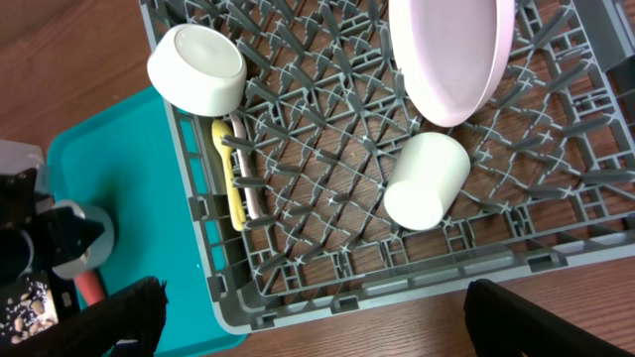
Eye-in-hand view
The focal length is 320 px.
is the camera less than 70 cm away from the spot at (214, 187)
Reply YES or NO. YES
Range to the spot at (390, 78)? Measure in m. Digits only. 0.410
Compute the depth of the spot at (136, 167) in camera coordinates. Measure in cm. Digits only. 52.3
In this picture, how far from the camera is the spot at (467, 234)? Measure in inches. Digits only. 14.9
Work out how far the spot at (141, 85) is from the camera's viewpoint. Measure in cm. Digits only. 53.1
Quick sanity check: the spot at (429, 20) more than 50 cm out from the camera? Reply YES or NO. NO
